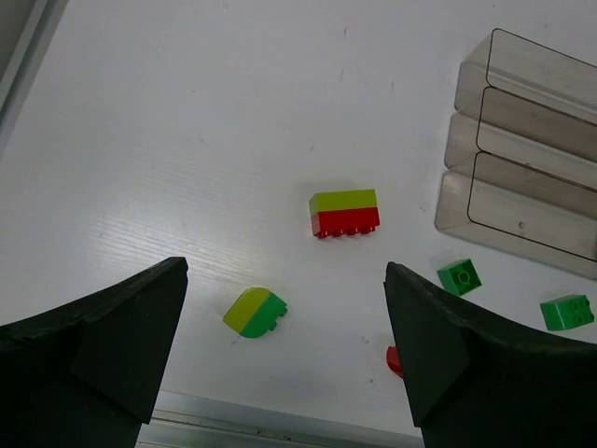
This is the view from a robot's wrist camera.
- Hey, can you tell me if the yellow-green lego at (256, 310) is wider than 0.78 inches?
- Yes
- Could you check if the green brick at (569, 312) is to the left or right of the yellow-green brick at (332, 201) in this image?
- Right
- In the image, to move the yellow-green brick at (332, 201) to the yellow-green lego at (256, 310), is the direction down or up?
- Down
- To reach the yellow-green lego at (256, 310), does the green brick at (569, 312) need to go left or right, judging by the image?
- Left
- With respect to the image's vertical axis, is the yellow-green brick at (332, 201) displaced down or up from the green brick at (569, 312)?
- Up
